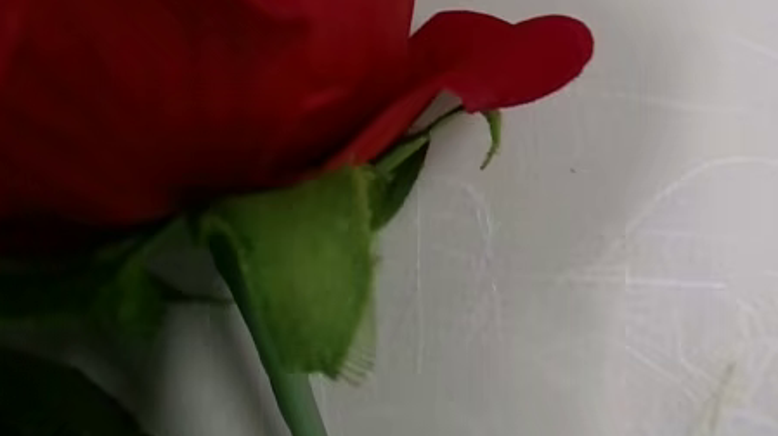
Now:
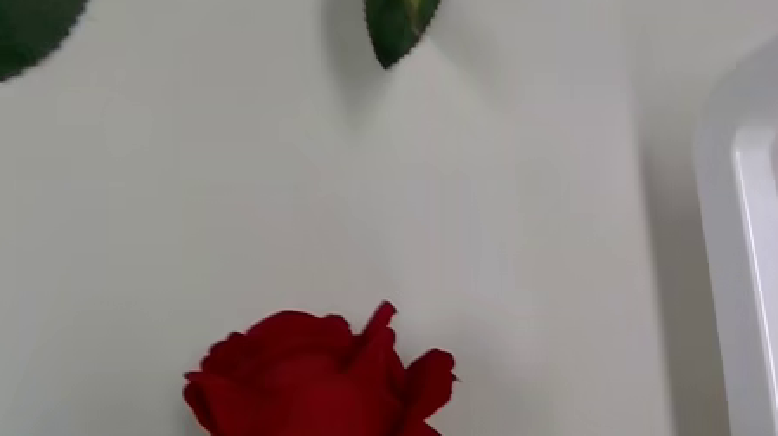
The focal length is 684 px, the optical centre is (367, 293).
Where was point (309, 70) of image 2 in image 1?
out of view
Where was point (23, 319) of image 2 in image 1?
[746, 13]
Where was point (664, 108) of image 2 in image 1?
out of view
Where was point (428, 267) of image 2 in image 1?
out of view
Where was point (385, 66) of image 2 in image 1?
out of view
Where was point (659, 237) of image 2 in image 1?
out of view
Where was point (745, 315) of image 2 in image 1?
out of view
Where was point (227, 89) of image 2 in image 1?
out of view
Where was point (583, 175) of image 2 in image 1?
out of view
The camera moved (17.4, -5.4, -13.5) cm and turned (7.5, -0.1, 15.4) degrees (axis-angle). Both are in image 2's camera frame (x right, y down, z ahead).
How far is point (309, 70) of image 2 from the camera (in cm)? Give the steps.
Same point in image 1: out of view, so can't triangulate
Depth ≈ 25.7 cm
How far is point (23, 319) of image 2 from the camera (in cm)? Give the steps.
Same point in image 1: (746, 13)
Lens distortion: small
Without the rotation = (746, 13) rotated by (-7.5, 0.1, -15.4) degrees = (656, 27)
Disparity in x = 656 - 23 = 633 px
Pixels from centre = 656 - 367 = 289 px
Depth = (focal length · move right - pixels from centre · move ahead) / disparity = (684 · 17.4 - 289 · (-13.5)) / 633 = (11901.6 - (-3901.5)) / 633 = 15803.1 / 633 = 25.0 cm
